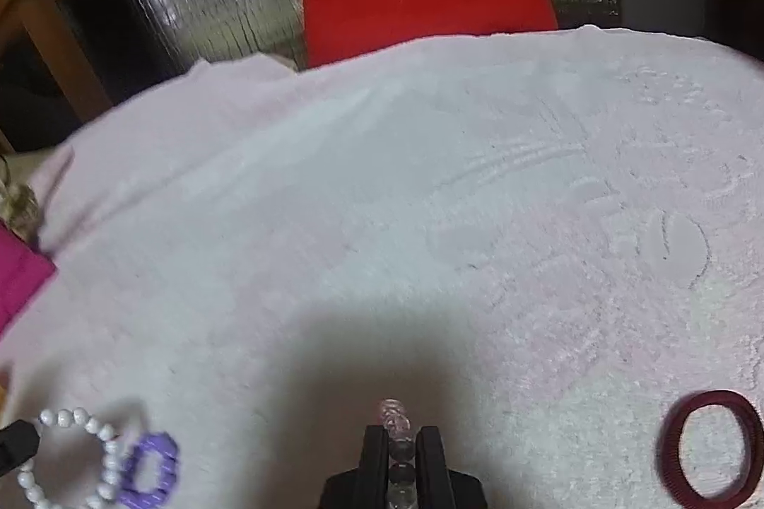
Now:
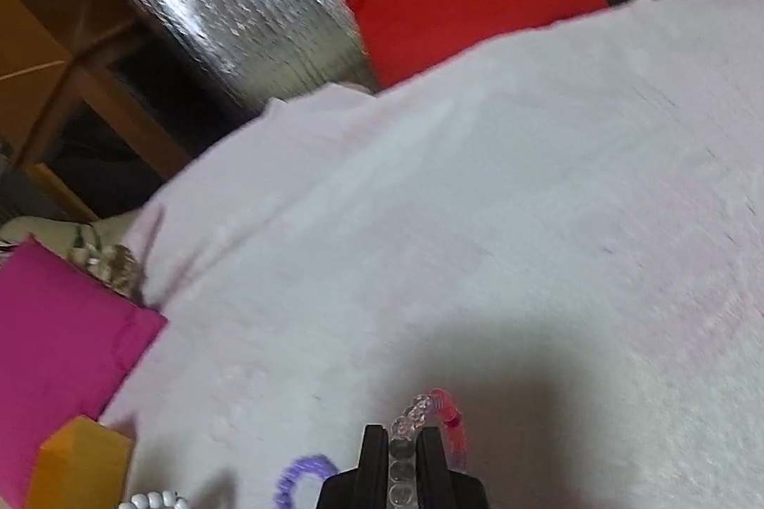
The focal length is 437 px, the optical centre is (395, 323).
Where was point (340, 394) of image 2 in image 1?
[191, 370]
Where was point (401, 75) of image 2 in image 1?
[331, 57]
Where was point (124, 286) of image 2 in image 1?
[22, 228]
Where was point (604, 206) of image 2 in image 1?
[482, 221]
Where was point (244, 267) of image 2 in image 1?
[134, 226]
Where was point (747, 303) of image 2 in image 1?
[608, 343]
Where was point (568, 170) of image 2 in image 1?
[456, 179]
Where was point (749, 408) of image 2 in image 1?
[588, 449]
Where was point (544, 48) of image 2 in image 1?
[475, 55]
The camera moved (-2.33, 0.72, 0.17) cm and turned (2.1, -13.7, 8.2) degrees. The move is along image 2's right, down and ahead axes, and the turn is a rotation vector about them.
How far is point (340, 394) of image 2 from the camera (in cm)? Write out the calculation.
Match in image 1: (191, 370)
Lens distortion: too large to triangulate
Estimated depth ≈ 26.0 cm
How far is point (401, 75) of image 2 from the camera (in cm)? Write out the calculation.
Match in image 1: (331, 57)
Lens distortion: too large to triangulate
Estimated depth ≈ 60.5 cm
